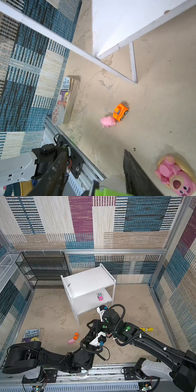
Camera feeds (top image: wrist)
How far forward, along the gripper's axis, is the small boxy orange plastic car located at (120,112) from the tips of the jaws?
190 mm.
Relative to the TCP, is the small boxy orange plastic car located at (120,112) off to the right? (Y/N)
Y.
